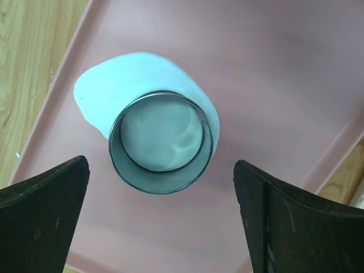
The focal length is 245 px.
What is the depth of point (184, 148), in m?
0.196
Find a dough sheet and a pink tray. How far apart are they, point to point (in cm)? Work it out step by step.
Dough sheet: pixel (119, 74), depth ≈ 18.1 cm
Pink tray: pixel (300, 85), depth ≈ 18.6 cm
Difference in the image plane ≈ 13.9 cm
Depth difference = 18.6 - 18.1 = 0.5 cm
Distance = √(difference in the image plane² + depth difference²) = √(13.9² + 0.5²) = 13.9 cm
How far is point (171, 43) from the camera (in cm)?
17.7
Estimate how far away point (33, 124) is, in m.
0.193
